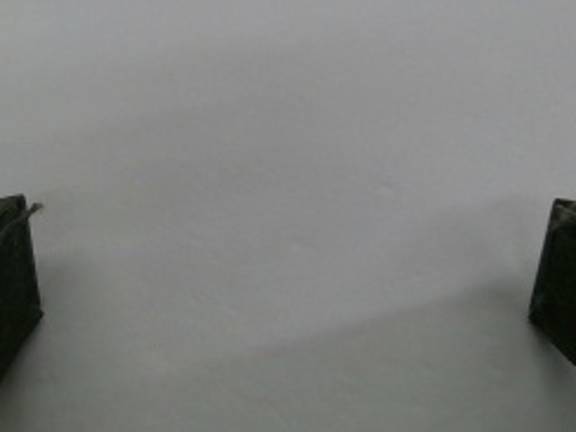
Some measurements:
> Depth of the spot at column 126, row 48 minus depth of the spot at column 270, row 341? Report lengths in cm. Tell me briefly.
Something like 2.3 centimeters.
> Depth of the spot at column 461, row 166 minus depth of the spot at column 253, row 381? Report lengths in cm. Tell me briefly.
Something like 2.2 centimeters.
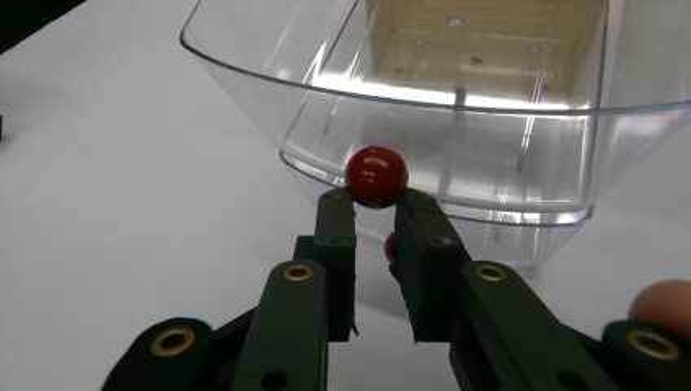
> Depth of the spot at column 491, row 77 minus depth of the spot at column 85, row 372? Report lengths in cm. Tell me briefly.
Something like 7.2 centimeters.
